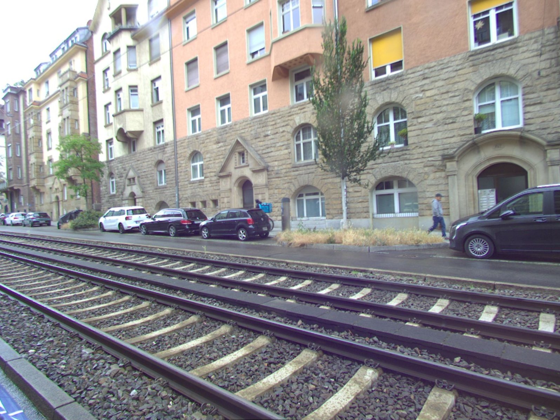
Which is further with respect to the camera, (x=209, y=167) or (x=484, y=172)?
(x=209, y=167)

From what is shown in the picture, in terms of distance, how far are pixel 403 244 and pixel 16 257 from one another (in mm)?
13636

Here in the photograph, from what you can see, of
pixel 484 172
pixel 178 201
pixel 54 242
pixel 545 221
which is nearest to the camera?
pixel 545 221

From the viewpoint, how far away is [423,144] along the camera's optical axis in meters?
15.0

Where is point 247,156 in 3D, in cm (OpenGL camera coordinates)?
(-201, 317, -2119)

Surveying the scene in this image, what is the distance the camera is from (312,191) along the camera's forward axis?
1911cm

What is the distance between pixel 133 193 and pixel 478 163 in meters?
25.6

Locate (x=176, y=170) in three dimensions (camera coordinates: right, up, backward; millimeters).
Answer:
(-7779, 2872, -25806)

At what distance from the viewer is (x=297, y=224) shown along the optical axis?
19122mm

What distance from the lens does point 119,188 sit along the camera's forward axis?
31.5 m

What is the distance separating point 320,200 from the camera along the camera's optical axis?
61.6 feet

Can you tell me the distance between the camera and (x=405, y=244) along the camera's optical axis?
1179 cm

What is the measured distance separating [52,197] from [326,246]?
4258 cm

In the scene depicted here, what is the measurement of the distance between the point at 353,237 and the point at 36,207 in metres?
48.9

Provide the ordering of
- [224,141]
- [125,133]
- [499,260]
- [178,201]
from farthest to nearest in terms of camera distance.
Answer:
[125,133] → [178,201] → [224,141] → [499,260]

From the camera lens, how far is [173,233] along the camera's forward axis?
722 inches

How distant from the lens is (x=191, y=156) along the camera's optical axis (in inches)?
983

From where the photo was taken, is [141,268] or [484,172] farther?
[484,172]

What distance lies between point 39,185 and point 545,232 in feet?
168

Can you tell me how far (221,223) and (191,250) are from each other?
374 centimetres

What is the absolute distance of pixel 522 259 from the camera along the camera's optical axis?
9.25m

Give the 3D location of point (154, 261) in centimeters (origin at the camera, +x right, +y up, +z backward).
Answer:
(-394, -156, -1077)

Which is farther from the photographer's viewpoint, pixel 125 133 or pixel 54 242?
pixel 125 133
